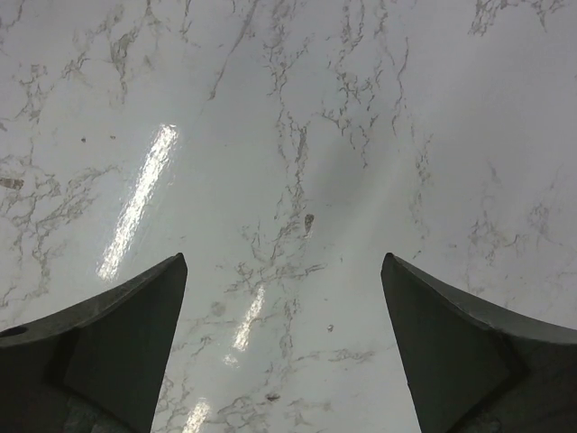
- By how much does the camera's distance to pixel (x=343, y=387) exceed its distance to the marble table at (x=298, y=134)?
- Approx. 0.044 m
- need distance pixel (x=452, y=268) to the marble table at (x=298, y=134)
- Approx. 0.167 m
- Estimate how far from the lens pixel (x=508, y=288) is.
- Approx. 0.295 m
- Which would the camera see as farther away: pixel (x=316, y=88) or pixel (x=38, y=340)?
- Pixel (x=316, y=88)
